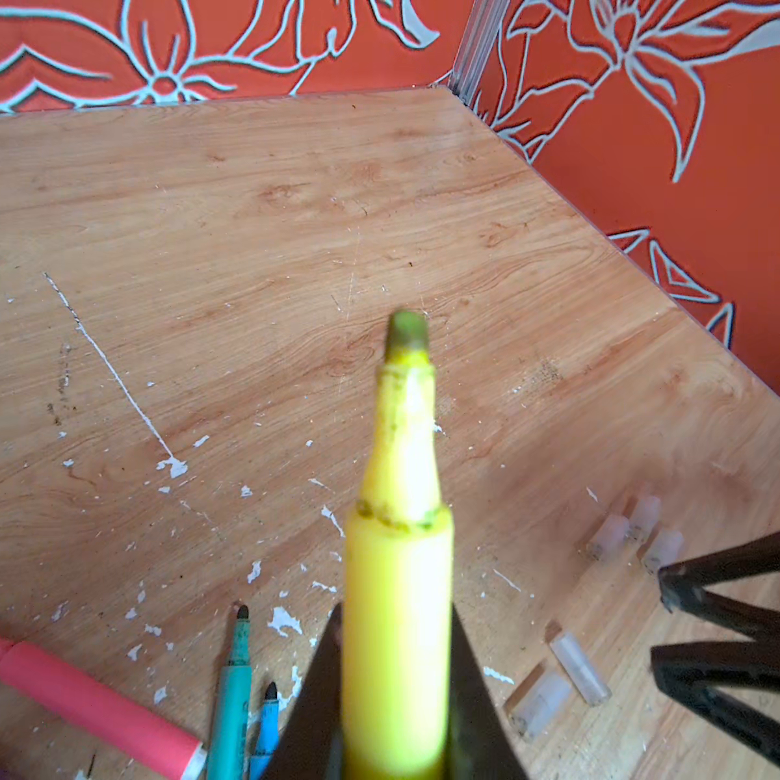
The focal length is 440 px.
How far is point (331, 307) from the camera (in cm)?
37.1
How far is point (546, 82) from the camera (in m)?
0.629
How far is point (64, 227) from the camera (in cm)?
34.3
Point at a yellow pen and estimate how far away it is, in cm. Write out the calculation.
Location: (401, 532)
Edges: (345, 544), (452, 547)
Span in pixels = √((452 − 345)² + (547 − 544)²) = 107 px
Real span ≈ 1.4 cm
Depth = focal length × real span ÷ span in pixels = 440 × 1.4 ÷ 107 = 5.8 cm
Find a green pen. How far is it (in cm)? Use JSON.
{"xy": [227, 749], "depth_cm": 19.7}
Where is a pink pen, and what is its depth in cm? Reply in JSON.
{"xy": [37, 673], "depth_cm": 19.5}
